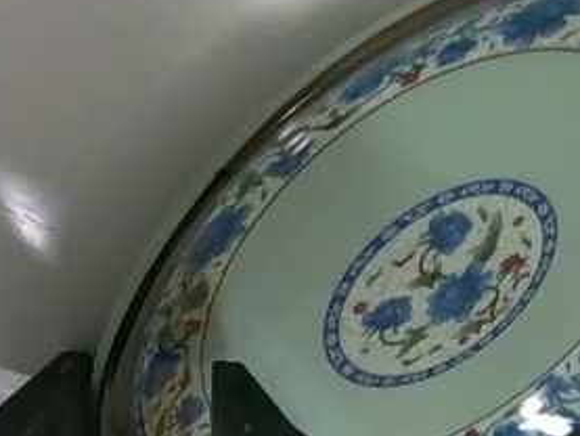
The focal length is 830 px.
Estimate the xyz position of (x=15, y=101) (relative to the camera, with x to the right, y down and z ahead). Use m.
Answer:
(-0.037, -0.016, 0.109)

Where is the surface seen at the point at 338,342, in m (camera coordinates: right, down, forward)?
(0.009, 0.025, 0.166)

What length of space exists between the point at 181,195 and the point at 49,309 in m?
0.029

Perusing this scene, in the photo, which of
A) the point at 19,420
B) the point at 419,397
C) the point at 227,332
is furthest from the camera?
the point at 419,397

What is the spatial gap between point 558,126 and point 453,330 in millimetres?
49

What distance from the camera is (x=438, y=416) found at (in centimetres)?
19.5

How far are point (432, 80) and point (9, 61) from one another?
6.5cm

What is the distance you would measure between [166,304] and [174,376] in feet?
0.059

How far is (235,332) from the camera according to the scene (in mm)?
150

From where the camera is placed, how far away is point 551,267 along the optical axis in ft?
0.592

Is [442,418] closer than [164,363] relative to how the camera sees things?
No

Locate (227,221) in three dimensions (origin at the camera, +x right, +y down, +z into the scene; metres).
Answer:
(-0.010, 0.001, 0.132)

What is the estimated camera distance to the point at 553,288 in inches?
7.30

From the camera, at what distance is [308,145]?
5.16 inches

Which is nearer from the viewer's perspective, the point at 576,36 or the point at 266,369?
the point at 576,36

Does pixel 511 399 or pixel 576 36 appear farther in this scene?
pixel 511 399

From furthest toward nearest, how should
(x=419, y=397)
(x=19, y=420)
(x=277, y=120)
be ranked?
1. (x=419, y=397)
2. (x=277, y=120)
3. (x=19, y=420)

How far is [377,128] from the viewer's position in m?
0.136

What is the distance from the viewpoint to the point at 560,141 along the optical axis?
157 mm

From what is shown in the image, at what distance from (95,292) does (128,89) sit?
0.037 metres

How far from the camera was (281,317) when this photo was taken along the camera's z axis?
154 millimetres

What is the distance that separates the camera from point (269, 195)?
13.4 centimetres

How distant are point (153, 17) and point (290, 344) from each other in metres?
0.073
